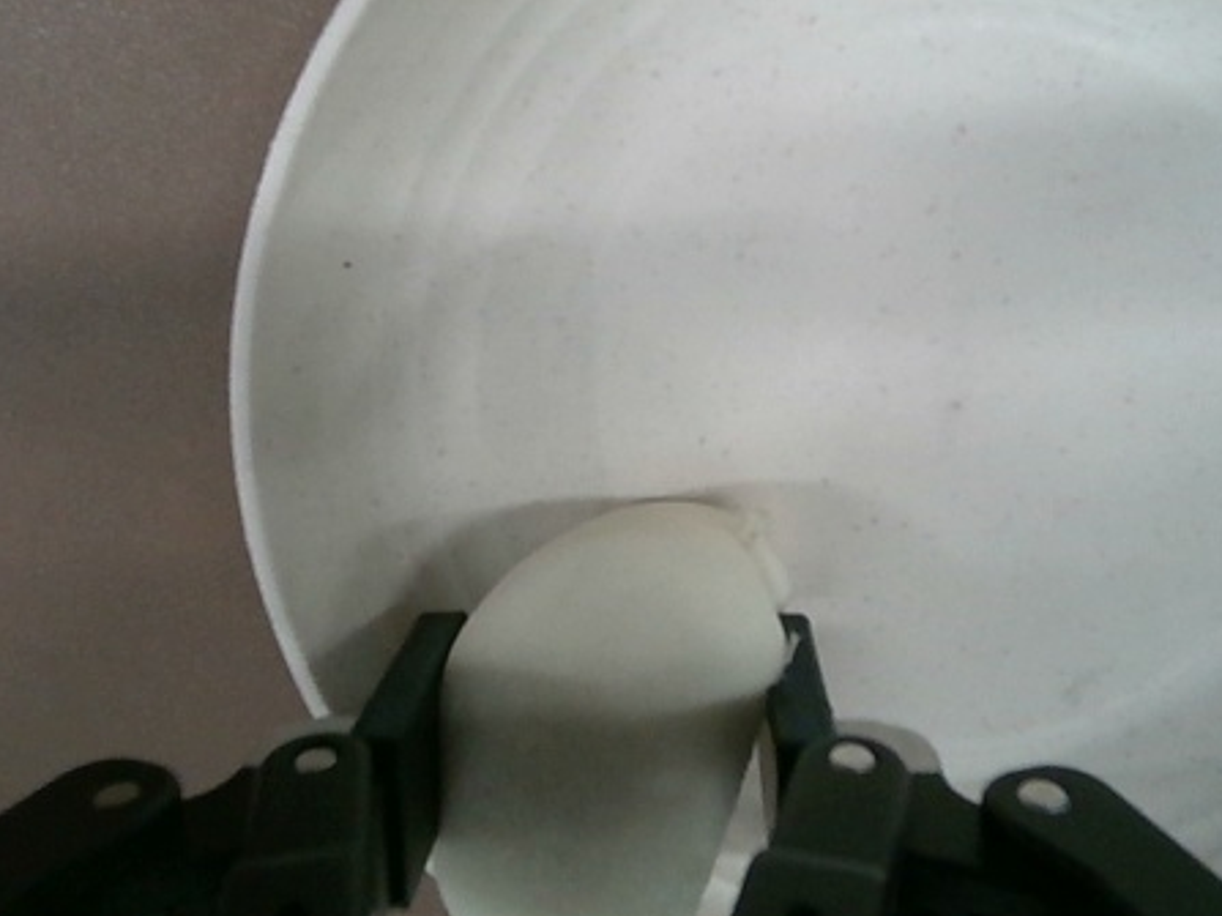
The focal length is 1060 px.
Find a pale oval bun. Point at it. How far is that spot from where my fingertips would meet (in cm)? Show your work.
Where the fingertips would meet: at (609, 713), depth ≈ 16.4 cm
Pale oval bun: at (608, 725), depth ≈ 12.8 cm
Forward = object depth − fingertip depth = 12.8 − 16.4 = -3.6 cm
Right of the fingertips ≈ 0.2 cm
Down from the fingertips ≈ -1.2 cm
Straight-line distance = √(forward² + right² + down²) = √((-3.6)² + 0.2² + (-1.2)²) = 3.8 cm
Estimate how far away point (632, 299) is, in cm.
15.5
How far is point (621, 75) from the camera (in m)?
0.15
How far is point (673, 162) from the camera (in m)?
0.15
